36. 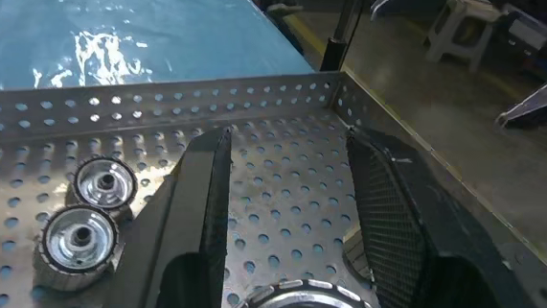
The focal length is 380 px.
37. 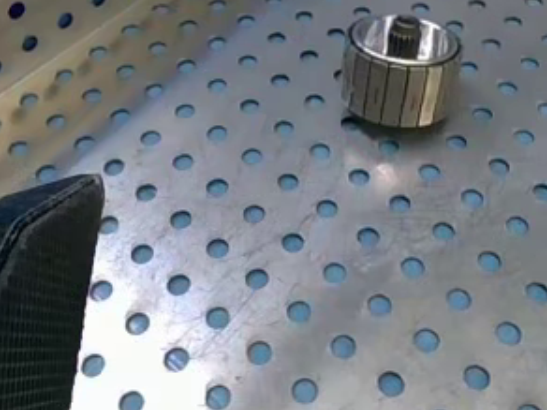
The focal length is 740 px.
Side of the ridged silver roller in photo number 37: right.
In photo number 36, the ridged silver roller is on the left.
